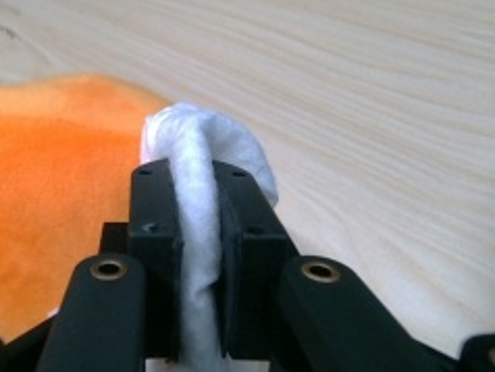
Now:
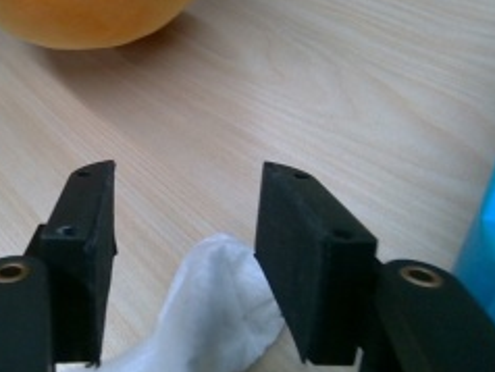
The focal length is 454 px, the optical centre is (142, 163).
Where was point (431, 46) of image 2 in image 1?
[435, 204]
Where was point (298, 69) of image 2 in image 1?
[308, 227]
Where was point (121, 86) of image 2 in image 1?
hidden
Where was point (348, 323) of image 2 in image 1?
on the gripper
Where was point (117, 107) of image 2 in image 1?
hidden
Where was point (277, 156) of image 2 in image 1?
hidden
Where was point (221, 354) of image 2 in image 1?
out of view
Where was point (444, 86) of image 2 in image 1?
[455, 251]
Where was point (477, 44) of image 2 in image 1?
[478, 203]
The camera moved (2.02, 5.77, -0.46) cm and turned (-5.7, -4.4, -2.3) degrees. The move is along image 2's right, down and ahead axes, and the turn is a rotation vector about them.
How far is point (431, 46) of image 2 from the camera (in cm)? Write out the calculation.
Match in image 1: (435, 204)
Lens distortion: small
Without the rotation = (435, 204) rotated by (5.7, 4.4, 2.3) degrees = (484, 173)
Disparity in y = 173 - 46 = 127 px
Pixels from centre = 173 - 163 = 10 px
Depth = (focal length * move down - pixels from centre * move ahead) / disparity = (454 * 5.77 - 10 * (-0.46)) / 127 = (2619.58 - (-4.6)) / 127 = 2624.18 / 127 = 20.7 cm
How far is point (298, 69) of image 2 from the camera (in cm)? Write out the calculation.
Match in image 1: (308, 227)
Lens distortion: small
Without the rotation = (308, 227) rotated by (5.7, 4.4, 2.3) degrees = (345, 190)
Disparity in y = 190 - 69 = 121 px
Pixels from centre = 190 - 163 = 27 px
Depth = (focal length * move down - pixels from centre * move ahead) / disparity = (454 * 5.77 - 27 * (-0.46)) / 121 = (2619.58 - (-12.42)) / 121 = 2632 / 121 = 21.8 cm
